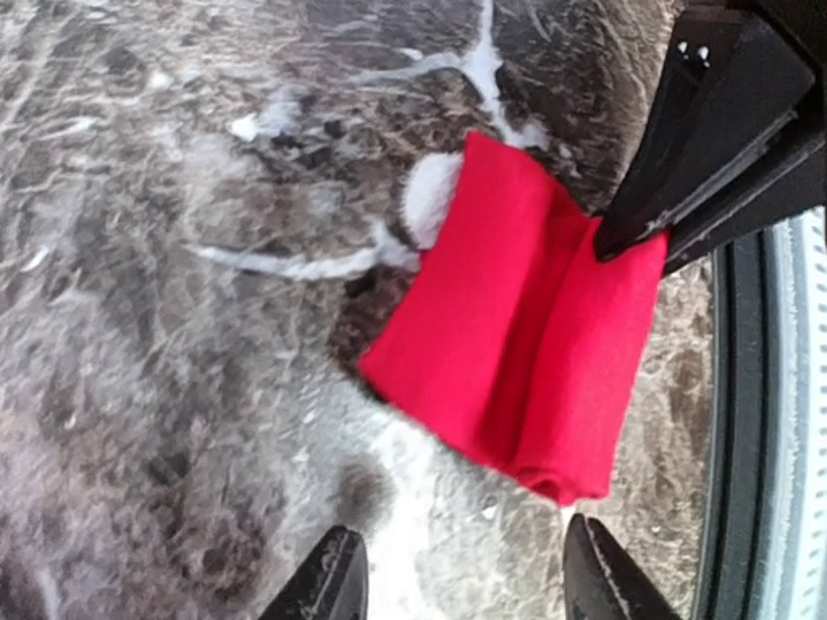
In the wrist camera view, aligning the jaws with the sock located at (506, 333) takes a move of 1cm right and 1cm up.
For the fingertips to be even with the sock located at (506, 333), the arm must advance 6cm.
